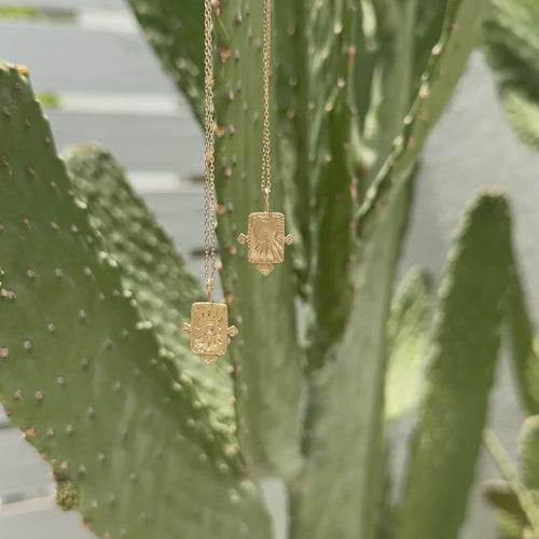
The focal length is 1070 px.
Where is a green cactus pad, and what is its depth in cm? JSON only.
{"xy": [150, 275], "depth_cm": 44.0}
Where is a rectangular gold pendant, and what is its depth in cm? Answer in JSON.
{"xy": [265, 239], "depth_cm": 35.2}
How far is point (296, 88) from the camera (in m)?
0.397
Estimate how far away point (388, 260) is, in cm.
41.8
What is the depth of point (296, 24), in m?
0.378
